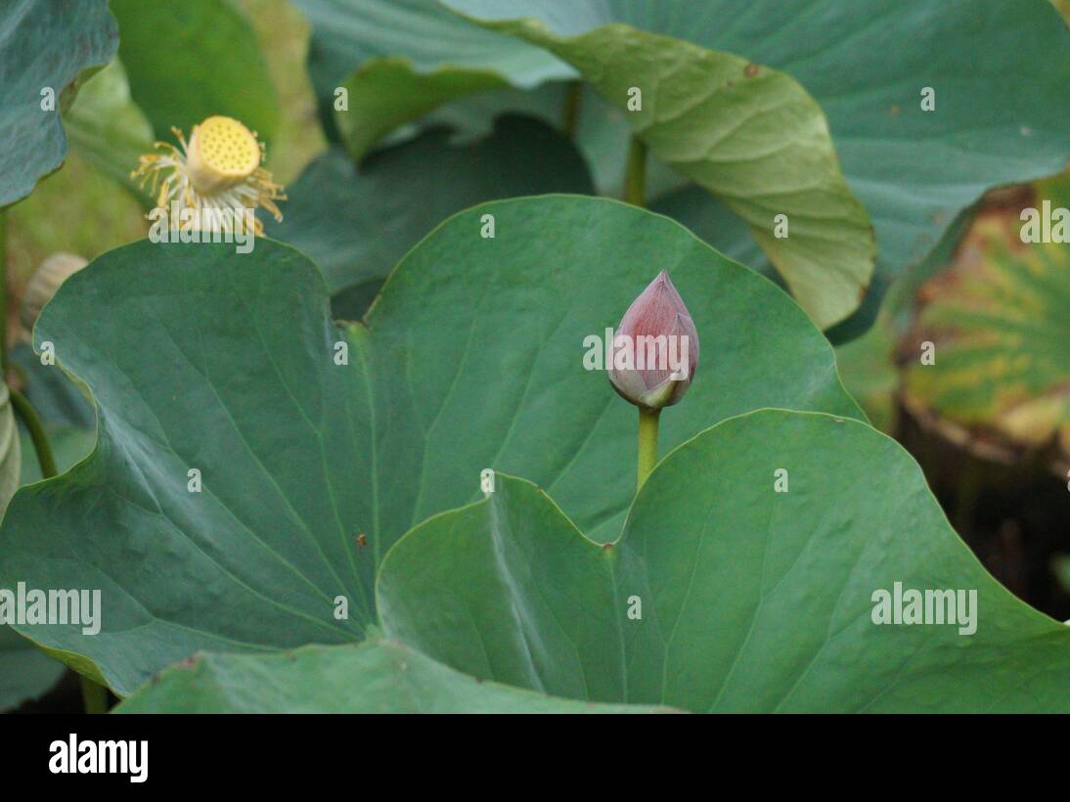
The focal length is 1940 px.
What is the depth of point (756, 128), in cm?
102.1
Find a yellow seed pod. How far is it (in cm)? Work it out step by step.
Position in the image: (221, 155)
Endpoints: (199, 190), (242, 122)
Apparent span = sqrt((242 - 199)^2 + (190 - 122)^2) = 80 px
Real span ≈ 3.9 cm
Depth = focal length * real span / apparent span = 1940 * 3.9 / 80 = 94.6 cm
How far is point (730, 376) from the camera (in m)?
0.92
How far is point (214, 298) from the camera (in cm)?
89.3
